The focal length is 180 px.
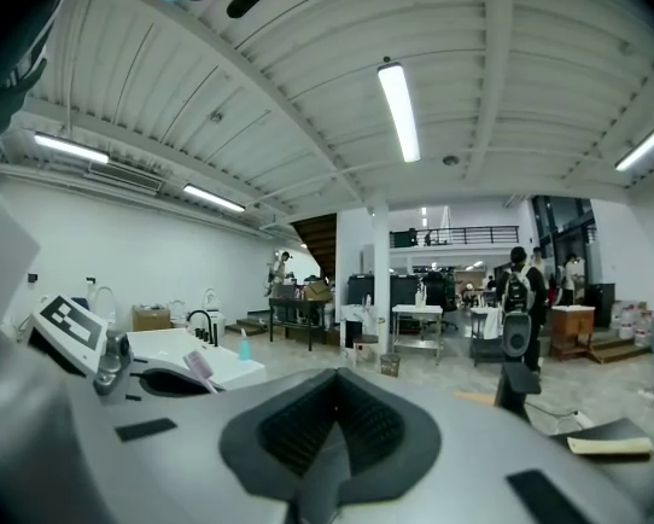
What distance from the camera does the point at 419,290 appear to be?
2716 millimetres

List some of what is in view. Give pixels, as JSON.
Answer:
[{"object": "toothbrush", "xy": [203, 366]}]

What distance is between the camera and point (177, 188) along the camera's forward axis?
9.578 feet

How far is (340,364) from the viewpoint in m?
2.416

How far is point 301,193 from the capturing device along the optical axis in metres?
3.445

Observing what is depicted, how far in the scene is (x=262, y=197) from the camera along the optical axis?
306.6 cm

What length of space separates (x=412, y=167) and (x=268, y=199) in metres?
2.605

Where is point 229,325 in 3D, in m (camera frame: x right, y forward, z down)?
(-2.423, 4.087, 1.529)

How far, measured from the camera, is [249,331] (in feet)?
12.248

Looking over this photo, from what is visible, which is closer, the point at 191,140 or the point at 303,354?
the point at 191,140

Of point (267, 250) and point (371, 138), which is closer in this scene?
point (371, 138)

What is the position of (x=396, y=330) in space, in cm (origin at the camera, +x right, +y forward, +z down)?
(111.7, 268.7, 109.8)

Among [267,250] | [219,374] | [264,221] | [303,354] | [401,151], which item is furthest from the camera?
[267,250]

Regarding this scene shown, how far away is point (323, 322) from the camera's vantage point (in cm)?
336.7

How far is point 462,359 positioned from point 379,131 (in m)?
3.370

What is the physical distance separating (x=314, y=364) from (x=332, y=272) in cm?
294.2

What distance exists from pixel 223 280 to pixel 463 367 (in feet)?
16.753

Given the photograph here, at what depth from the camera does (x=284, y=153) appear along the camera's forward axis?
2.321 meters
